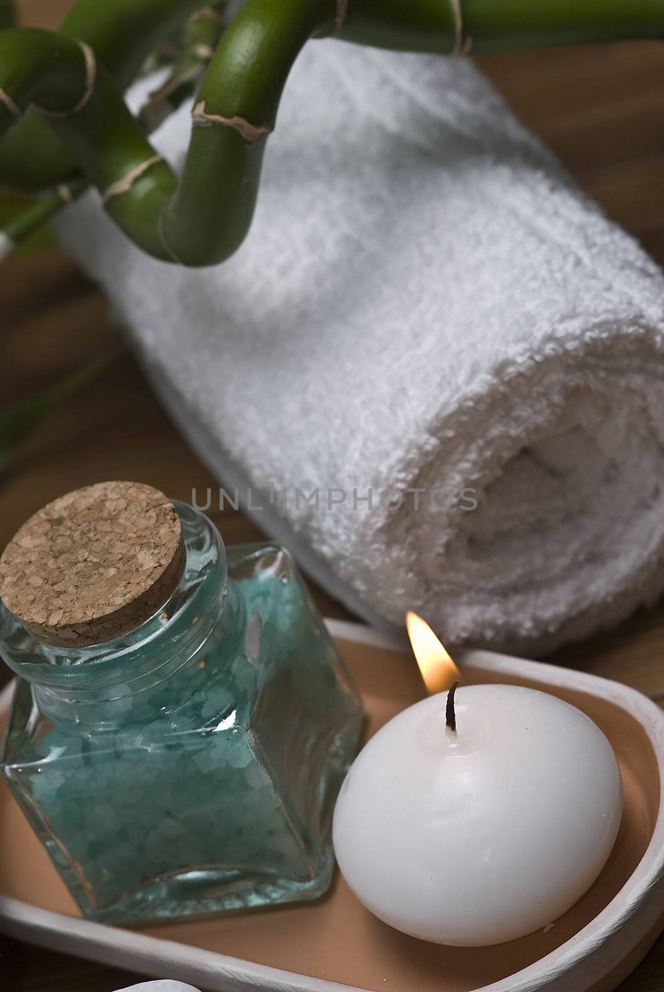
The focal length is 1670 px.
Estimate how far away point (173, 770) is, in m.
0.273
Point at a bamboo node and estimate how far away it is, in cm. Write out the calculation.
Location: (230, 123)
Opposite edges: (191, 111), (270, 133)
Apparent size = sqrt((270 - 191)^2 + (133 - 111)^2) = 82 px
Physical size ≈ 1.4 cm
Depth = focal length * physical size / apparent size = 1670 * 1.4 / 82 = 28.5 cm
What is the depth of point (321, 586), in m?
0.351
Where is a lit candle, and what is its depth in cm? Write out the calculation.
Location: (477, 811)
Opposite edges: (358, 897), (593, 724)
Apparent size = sqrt((593 - 358)^2 + (897 - 724)^2) = 292 px
Physical size ≈ 4.5 cm
Depth = focal length * physical size / apparent size = 1670 * 4.5 / 292 = 25.7 cm
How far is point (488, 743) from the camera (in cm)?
25.9
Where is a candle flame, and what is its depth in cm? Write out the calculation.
Location: (431, 656)
Opposite edges: (409, 610), (446, 689)
Apparent size = sqrt((446 - 409)^2 + (689 - 610)^2) = 87 px
Physical size ≈ 1.5 cm
Depth = focal length * physical size / apparent size = 1670 * 1.5 / 87 = 28.8 cm
